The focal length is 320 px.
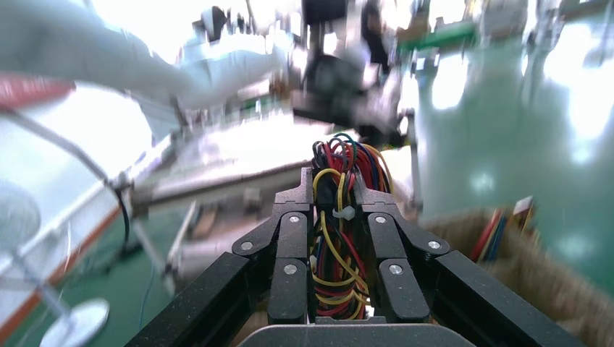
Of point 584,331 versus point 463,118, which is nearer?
point 584,331

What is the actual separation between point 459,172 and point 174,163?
1916 millimetres

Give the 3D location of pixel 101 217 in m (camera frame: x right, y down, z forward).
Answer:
(-1.949, 0.378, 2.942)

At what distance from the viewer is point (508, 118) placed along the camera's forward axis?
2.843 metres

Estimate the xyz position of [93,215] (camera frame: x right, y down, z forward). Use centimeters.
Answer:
(-197.5, 35.4, 286.0)

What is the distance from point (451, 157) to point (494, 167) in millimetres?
335

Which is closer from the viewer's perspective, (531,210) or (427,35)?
(531,210)

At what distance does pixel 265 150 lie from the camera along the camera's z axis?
1225 mm

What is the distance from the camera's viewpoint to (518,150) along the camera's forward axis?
7.685 ft

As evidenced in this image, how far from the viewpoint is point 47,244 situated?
2446 millimetres

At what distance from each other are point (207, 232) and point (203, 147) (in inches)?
15.91

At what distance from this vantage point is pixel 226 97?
0.565 meters

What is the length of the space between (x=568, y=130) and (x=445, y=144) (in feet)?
2.926

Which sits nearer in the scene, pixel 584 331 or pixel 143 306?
pixel 584 331

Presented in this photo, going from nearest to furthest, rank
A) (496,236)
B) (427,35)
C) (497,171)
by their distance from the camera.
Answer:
1. (496,236)
2. (497,171)
3. (427,35)

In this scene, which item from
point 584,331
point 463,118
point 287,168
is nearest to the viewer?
point 584,331

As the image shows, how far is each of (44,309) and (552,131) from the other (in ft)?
12.914

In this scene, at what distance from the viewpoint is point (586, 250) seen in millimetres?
1452

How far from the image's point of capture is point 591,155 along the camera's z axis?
209.3cm

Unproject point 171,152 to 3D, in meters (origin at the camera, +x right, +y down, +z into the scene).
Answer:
(-0.636, -0.112, 1.451)

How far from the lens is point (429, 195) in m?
2.129

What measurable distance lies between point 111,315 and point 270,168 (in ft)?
4.863

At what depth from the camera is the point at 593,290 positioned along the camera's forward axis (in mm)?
286
